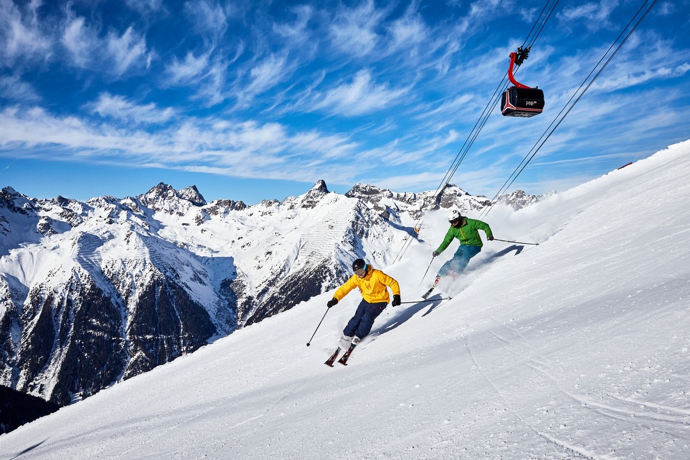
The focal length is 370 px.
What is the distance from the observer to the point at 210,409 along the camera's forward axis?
8961 mm

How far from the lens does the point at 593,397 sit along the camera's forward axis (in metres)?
3.99

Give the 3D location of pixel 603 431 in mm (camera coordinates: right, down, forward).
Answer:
(2350, 1832, 3355)

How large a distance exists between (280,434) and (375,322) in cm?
709

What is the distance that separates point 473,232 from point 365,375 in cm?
781

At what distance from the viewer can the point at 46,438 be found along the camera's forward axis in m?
11.6

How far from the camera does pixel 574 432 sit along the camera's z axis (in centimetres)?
350

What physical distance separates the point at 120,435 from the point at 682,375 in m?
10.9

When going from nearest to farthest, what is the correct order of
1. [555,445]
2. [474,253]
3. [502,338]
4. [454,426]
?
[555,445] < [454,426] < [502,338] < [474,253]

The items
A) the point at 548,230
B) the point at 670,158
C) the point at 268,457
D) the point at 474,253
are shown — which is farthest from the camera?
the point at 670,158

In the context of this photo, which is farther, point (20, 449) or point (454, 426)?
point (20, 449)

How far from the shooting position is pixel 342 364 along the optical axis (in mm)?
9695

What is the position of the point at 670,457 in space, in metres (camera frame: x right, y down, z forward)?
(2.41, 1.68, 2.73)

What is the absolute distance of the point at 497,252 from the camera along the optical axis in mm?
16234

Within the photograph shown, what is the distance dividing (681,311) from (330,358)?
7.53 metres

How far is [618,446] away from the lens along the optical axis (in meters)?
3.10

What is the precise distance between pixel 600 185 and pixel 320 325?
19279mm

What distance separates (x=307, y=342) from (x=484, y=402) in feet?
29.4

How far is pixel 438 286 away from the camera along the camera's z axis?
45.0 feet

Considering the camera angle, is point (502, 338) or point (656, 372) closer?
point (656, 372)

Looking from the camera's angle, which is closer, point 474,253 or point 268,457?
point 268,457

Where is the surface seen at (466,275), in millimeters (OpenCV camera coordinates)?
(4663, 1739, 14219)

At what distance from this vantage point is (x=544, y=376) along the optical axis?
487cm
